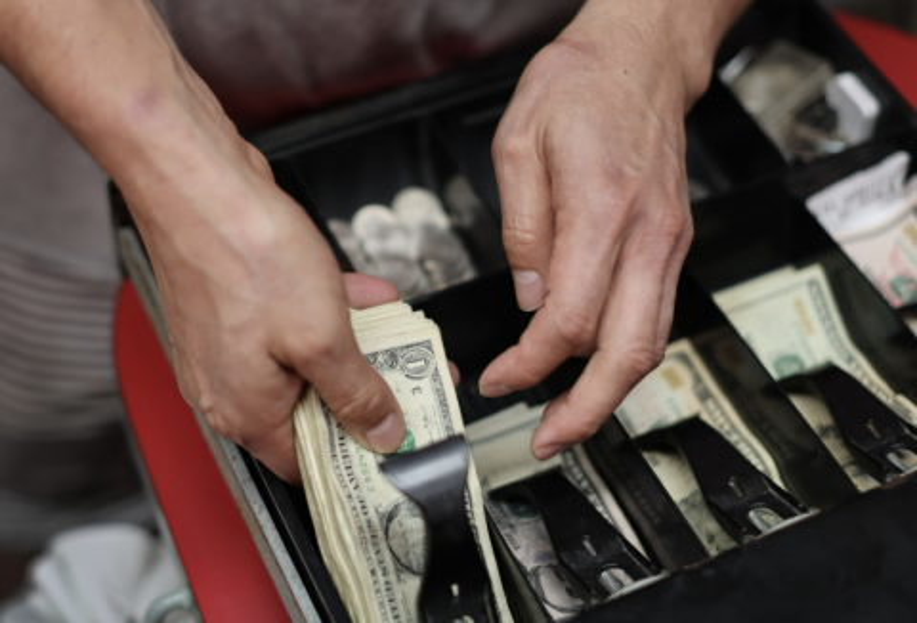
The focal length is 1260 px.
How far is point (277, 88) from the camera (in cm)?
73.6
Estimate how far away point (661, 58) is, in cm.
60.9
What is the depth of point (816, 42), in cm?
76.5
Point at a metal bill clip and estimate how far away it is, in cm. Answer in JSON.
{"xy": [581, 537], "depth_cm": 55.7}
